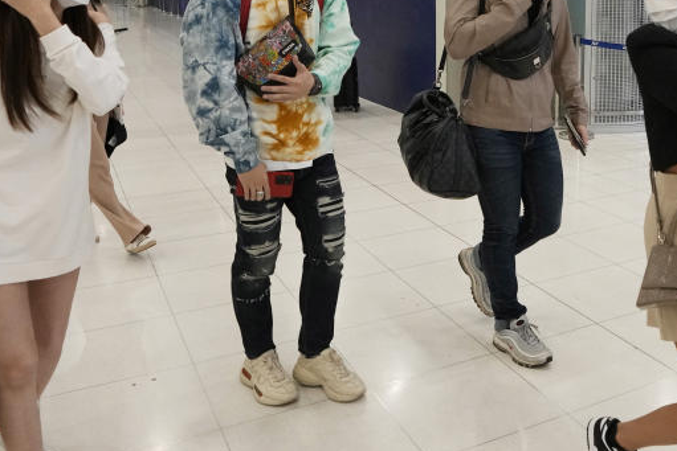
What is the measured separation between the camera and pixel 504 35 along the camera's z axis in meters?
2.45

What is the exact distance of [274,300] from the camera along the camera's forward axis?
11.7 ft

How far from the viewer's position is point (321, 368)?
2.69 meters

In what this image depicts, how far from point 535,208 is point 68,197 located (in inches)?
62.7

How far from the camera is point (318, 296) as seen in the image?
2.58m

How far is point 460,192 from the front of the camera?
2.59 metres

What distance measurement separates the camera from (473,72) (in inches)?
103

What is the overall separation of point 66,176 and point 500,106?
1387mm

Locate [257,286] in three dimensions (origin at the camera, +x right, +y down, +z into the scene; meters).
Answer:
(-0.25, 0.19, 2.52)

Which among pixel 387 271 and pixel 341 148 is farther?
pixel 341 148

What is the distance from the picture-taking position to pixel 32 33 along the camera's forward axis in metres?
1.68

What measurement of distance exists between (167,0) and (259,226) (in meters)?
24.7

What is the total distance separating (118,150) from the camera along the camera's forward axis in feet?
22.4

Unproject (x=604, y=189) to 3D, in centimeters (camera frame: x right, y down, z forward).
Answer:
(176, -24, 523)

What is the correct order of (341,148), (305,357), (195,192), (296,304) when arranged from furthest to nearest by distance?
(341,148), (195,192), (296,304), (305,357)

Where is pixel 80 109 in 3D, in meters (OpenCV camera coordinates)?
(-0.57, -0.26, 1.83)

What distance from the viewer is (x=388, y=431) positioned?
8.11 feet

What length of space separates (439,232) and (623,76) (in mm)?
3649

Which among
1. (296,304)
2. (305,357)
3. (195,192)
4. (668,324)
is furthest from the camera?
(195,192)

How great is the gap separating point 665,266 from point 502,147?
111 cm

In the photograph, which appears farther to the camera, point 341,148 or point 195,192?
point 341,148

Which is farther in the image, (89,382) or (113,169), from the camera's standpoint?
(113,169)

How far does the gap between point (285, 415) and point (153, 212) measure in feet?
8.88
